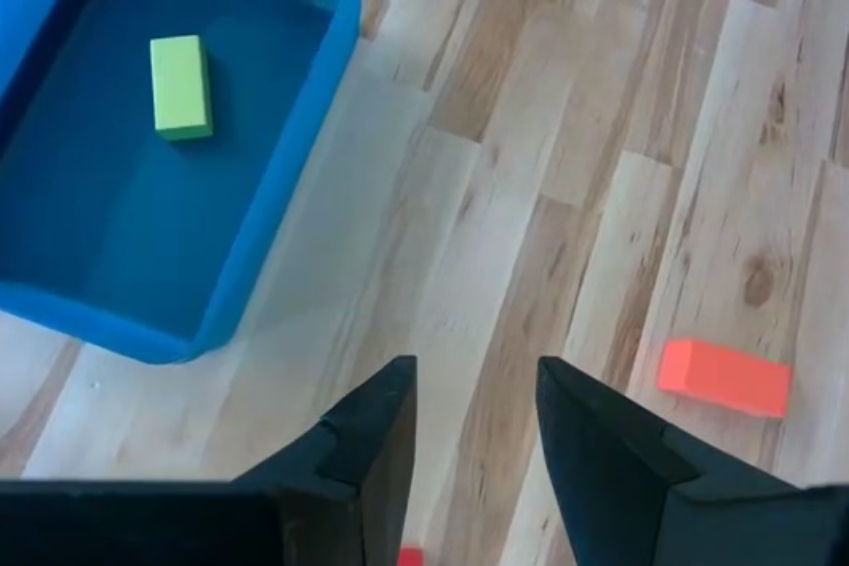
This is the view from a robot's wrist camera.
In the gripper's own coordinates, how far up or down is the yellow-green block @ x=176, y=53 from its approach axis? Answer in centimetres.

Go 8.6cm up.

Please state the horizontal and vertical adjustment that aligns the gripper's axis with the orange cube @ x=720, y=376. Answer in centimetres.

You'd move 14.8cm to the right and 8.8cm down.

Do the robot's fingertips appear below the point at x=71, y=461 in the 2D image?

No.

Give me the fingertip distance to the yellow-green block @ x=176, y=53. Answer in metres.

Something like 0.310m.

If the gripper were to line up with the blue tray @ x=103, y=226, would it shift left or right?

Pretty sure it's left.

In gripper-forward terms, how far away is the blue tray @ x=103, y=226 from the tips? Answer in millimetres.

205mm more.

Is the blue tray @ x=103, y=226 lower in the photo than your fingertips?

No.

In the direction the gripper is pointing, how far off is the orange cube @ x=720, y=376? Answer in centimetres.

Approx. 16.0cm.

